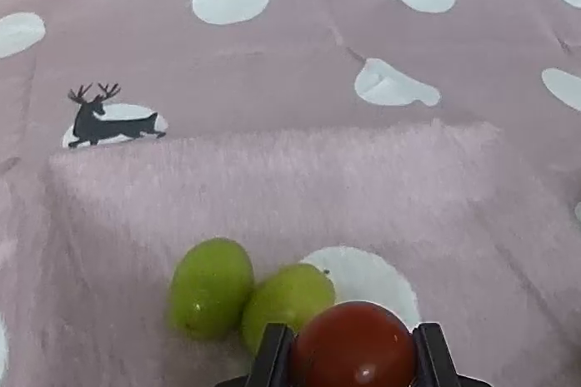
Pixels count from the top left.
To switch this shot from landscape to portrait, suppose you rotate it a quarter turn to the left, counterclockwise. Would the green fruit at pixel (x=213, y=277) then sit above or below the dark red tomato at pixel (x=352, y=359)? Answer: below
To touch the green fruit at pixel (x=213, y=277), would the camera have to travel farther than the dark red tomato at pixel (x=352, y=359) is from it? Answer: yes
A tight bounding box around the dark red tomato at pixel (x=352, y=359) must grow to also include the green fruit at pixel (x=213, y=277). Which side edge has to be pushed outward, the left or right one? Answer: left
